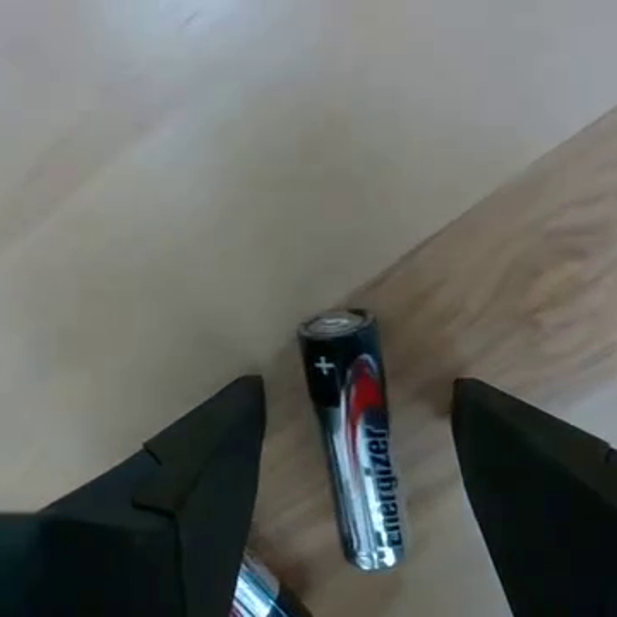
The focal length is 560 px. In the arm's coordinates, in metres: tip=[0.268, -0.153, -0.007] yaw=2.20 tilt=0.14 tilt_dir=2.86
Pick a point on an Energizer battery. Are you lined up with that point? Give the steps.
Energizer battery: pixel (352, 439)
Going straight down, the gripper lands at: (352, 410)
Error right in the image ≈ -0.004 m
Error up in the image ≈ 0.002 m
Image right, in the arm's axes = (cos(yaw), sin(yaw)) = (cos(2.20), sin(2.20)) = (-0.589, 0.808)
Image up, in the arm's axes = (-sin(yaw), cos(yaw)) = (-0.808, -0.589)
Move = error right × image right + error up × image up = -0.004 × (-0.589, 0.808) + 0.002 × (-0.808, -0.589) = (0.001, -0.004) m
New position = tip + move = (0.268, -0.153) + (0.001, -0.004) = (0.269, -0.157) m
Distance to move = √(0.001² + (-0.004)²) = 0.004 m
Lined up (within 0.02 m)? 0.004 < 0.02, so yes
